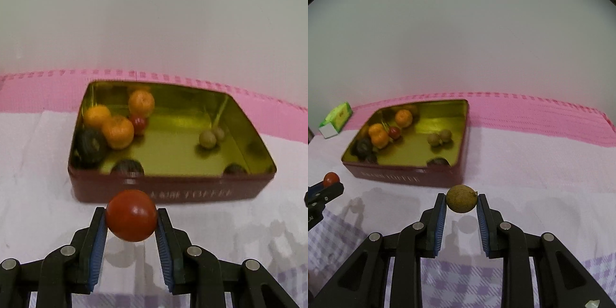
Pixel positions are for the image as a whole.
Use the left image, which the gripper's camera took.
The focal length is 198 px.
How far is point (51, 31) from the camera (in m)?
0.33
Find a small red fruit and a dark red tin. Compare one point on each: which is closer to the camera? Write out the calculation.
Small red fruit: pixel (131, 219), depth ~ 10.2 cm
Dark red tin: pixel (171, 193), depth ~ 19.3 cm
Compare the depths: 10.2 < 19.3
Answer: small red fruit
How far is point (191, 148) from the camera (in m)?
0.27
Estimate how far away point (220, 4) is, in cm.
27.5
